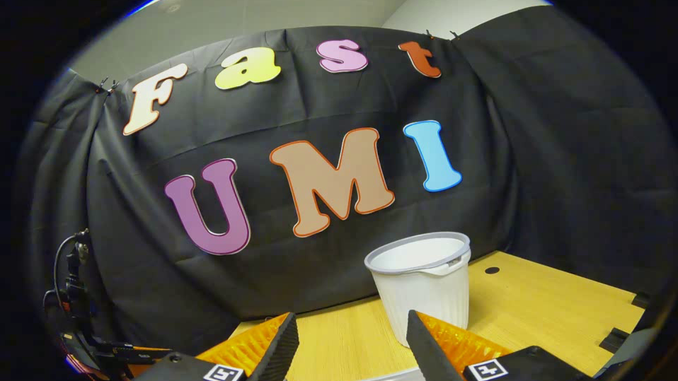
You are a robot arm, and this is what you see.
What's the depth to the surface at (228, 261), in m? 0.622 meters
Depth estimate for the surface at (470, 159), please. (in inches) 29.4 inches
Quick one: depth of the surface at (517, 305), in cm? 36.3 centimeters
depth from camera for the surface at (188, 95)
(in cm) 59.6 centimeters
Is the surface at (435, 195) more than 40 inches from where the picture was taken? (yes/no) No
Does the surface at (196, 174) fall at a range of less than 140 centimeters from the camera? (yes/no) Yes
